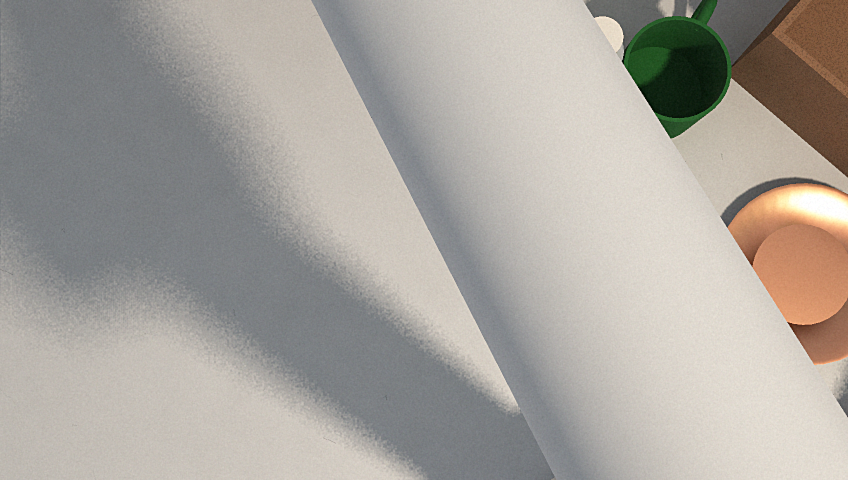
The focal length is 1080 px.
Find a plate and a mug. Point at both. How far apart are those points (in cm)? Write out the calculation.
Plate: at (802, 261), depth ≈ 88.9 cm
Mug: at (680, 67), depth ≈ 90.3 cm
Gap in the image plane ≈ 18.9 cm
Depth gap = 90.3 - 88.9 = 1.4 cm
Total distance = sqrt(gap in the image plane^2 + depth gap^2) = sqrt(18.9^2 + 1.4^2) = 19.0 cm
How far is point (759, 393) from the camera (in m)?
0.26
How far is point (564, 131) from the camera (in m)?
0.29
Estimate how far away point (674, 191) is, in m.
0.29
